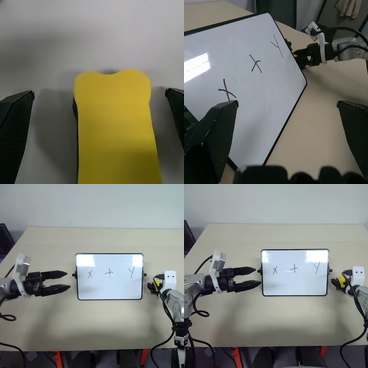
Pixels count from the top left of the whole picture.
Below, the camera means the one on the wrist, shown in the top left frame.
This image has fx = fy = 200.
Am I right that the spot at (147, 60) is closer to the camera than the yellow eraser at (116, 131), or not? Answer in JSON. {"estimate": false}
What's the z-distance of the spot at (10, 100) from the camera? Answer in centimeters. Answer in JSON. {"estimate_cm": 7.9}
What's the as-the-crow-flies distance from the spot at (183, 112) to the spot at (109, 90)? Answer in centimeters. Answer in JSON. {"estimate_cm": 3.2}
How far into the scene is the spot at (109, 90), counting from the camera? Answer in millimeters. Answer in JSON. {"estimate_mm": 92}
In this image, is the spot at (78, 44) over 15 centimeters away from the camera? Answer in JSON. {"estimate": false}
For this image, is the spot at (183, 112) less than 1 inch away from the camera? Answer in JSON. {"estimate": false}
